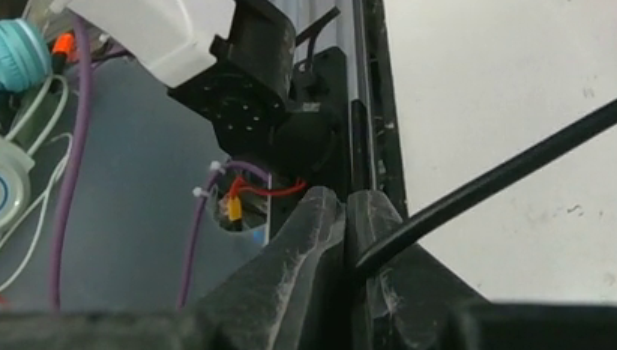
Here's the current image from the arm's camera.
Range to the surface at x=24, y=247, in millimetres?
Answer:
Roughly 707 mm.
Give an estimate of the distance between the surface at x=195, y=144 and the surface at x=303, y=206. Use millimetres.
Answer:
That's roughly 512 mm.
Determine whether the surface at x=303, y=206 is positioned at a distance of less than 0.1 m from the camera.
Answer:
no
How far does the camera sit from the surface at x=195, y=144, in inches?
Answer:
25 in or so.
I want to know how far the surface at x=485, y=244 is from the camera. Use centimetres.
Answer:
41 cm, roughly.
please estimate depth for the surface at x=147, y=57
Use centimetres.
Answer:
Around 40 cm.
